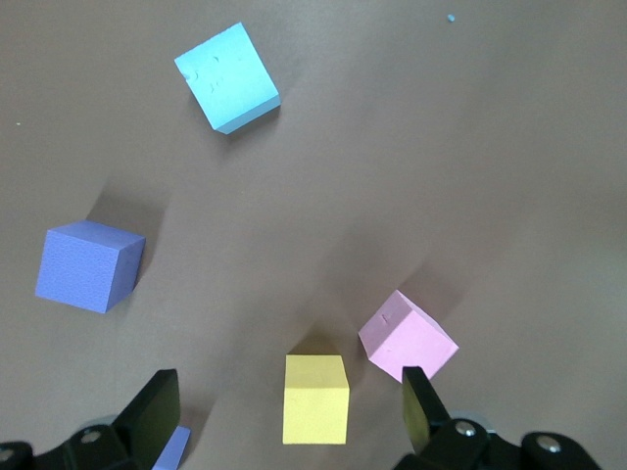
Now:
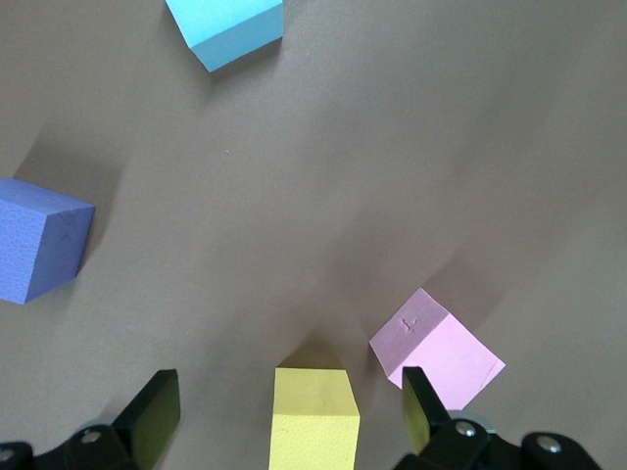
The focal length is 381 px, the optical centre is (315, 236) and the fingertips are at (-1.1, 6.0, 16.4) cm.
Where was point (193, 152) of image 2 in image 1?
[217, 194]
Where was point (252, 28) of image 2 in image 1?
[258, 110]
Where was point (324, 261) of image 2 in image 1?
[321, 272]
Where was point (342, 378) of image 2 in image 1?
[337, 361]
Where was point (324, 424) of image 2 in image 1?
[323, 398]
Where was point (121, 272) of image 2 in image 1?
[167, 286]
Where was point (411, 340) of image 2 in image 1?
[387, 330]
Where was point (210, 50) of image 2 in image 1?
[227, 127]
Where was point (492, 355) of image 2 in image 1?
[448, 340]
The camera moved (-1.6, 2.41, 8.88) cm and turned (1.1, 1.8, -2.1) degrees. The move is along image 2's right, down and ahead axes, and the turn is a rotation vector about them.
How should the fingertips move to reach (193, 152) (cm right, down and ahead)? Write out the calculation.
Same point in image 1: (217, 194)
Lens distortion: small
Without the rotation = (217, 194) rotated by (-1.1, -1.8, 2.1) degrees = (206, 197)
Disparity in y = 197 - 152 = 45 px
Pixels from centre = 197 - 236 = -39 px
Depth = (focal length × move down - pixels from centre × move ahead) / disparity = (381 × 2.41 - (-39) × 8.88) / 45 = (918.21 - (-346.32)) / 45 = 1264.53 / 45 = 28.1 cm
Right of the camera = (x - centre x) × depth / focal length = (193 - 315) × 28.1 / 381 = -9.0 cm
Down from the camera = (y - centre y) × depth / focal length = (152 - 236) × 28.1 / 381 = -6.2 cm
Offset = (right, down, depth) - fingertips = (-9.0, -6.2, 28.1) - (-1.1, 6.0, 16.4) = (-7.9, -12.2, 11.7) cm
Between the fingers? no
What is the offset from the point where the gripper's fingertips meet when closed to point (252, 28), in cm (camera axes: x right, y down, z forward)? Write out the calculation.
Same point in image 1: (258, 110)
Lens distortion: small
Without the rotation = (258, 110) rotated by (-1.1, -1.8, 2.1) degrees = (251, 115)
Disparity in y = 115 - 28 = 87 px
Pixels from centre = 115 - 236 = -121 px
Depth = (focal length × move down - pixels from centre × move ahead) / disparity = (381 × 2.41 - (-121) × 8.88) / 87 = (918.21 - (-1074.48)) / 87 = 1992.69 / 87 = 22.9 cm
Right of the camera = (x - centre x) × depth / focal length = (252 - 315) × 22.9 / 381 = -3.8 cm
Down from the camera = (y - centre y) × depth / focal length = (28 - 236) × 22.9 / 381 = -12.5 cm
Offset = (right, down, depth) - fingertips = (-3.8, -12.5, 22.9) - (-1.1, 6.0, 16.4) = (-2.7, -18.5, 6.5) cm
Between the fingers? no
